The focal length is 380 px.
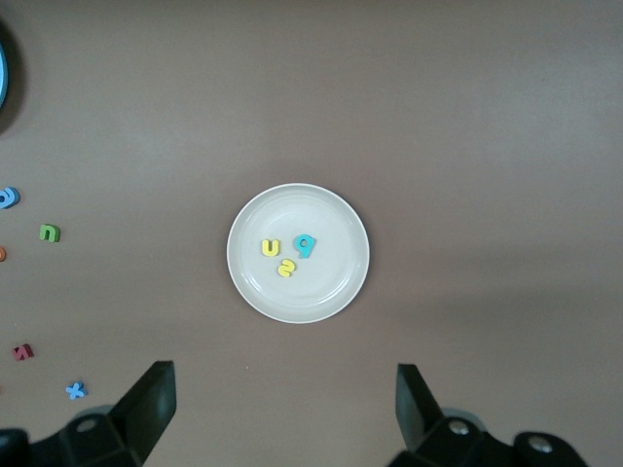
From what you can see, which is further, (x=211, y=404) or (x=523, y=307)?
(x=211, y=404)

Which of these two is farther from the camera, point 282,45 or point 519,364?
point 519,364

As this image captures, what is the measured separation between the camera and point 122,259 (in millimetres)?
564

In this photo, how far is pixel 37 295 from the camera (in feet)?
1.90

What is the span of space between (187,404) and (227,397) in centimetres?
6.6

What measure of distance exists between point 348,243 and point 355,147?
0.442 feet

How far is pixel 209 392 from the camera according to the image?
1.919 ft

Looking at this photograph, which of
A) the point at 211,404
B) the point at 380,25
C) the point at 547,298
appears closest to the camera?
the point at 380,25

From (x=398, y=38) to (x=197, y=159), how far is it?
1.060 feet

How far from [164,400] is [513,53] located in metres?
0.57

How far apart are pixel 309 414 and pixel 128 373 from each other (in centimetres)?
29.0

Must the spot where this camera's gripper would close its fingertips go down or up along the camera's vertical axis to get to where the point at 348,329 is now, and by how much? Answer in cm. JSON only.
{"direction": "down", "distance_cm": 8.0}

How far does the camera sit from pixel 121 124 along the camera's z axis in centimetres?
53.7

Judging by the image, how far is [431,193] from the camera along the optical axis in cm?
52.6

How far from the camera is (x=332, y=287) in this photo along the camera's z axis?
0.55 m

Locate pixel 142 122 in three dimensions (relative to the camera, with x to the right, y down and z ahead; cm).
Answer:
(-24.5, -16.2, 53.6)

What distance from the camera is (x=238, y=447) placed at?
0.59m

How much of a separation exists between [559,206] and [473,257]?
0.14 m

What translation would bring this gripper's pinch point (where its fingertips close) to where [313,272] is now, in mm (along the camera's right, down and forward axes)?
(11, -5, 382)

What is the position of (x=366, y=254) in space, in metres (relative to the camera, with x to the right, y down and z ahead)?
(0.073, 0.027, 0.522)

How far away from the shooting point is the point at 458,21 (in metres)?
0.50

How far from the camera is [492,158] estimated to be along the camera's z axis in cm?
51.6

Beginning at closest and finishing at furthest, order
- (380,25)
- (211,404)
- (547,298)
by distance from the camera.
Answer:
(380,25), (547,298), (211,404)

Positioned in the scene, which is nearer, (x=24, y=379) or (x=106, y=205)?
(x=106, y=205)

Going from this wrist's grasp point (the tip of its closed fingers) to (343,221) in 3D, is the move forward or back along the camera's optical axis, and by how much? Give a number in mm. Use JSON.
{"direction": "forward", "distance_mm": 364}

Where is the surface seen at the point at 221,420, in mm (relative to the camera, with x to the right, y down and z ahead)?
(-146, 293, 590)

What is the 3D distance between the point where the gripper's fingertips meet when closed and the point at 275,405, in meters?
0.47
